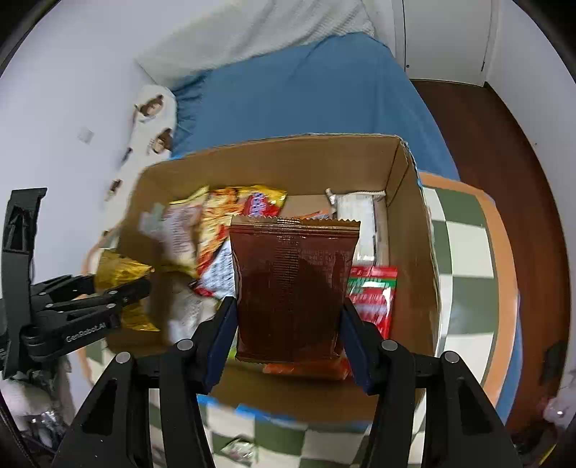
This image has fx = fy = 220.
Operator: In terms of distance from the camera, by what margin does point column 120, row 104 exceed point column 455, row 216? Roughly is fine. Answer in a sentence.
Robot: It's 24 inches farther away.
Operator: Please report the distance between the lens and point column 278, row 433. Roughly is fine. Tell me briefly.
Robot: Roughly 9 inches.
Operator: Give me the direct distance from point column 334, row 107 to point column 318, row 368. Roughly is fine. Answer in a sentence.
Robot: The distance is about 33 inches.
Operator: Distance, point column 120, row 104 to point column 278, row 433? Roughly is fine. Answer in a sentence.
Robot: It comes to 63 inches.
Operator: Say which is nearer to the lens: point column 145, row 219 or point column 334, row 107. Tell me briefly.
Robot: Going with point column 145, row 219.
